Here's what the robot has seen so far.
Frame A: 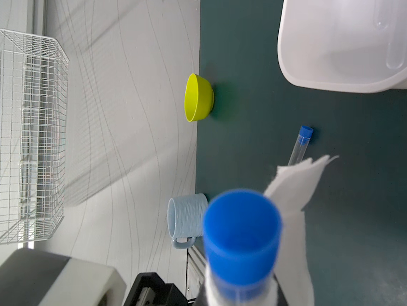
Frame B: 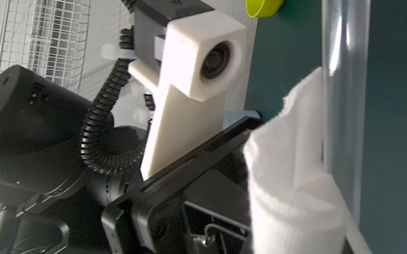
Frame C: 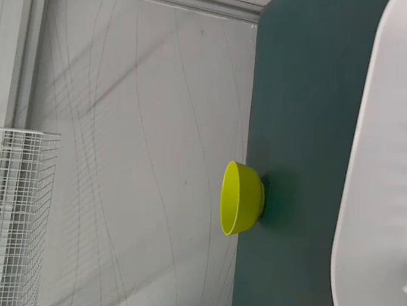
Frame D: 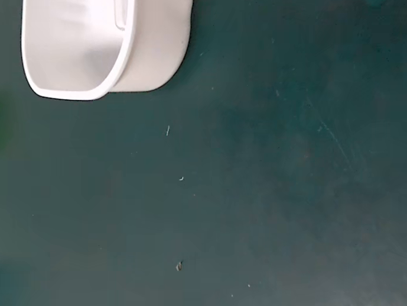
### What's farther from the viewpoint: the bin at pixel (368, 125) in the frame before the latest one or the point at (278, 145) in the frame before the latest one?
The point at (278, 145) in the frame before the latest one, I'd say.

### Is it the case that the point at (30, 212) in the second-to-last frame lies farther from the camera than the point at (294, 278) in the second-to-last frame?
yes

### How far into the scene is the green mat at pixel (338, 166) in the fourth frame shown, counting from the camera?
Roughly 0.226 meters.

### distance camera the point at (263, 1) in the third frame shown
That's 0.768 meters.

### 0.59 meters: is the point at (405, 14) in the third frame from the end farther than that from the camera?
no

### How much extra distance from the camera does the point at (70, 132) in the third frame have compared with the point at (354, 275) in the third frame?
By about 0.464 meters.

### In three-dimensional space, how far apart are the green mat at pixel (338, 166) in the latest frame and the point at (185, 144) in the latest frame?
About 0.107 meters, straight-line.

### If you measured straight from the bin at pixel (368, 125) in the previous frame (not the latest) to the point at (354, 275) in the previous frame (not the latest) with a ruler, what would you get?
It comes to 0.107 meters.

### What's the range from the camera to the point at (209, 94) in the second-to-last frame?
Estimated at 0.794 meters.

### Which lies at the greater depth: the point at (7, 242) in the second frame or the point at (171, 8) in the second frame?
I think the point at (7, 242) in the second frame.

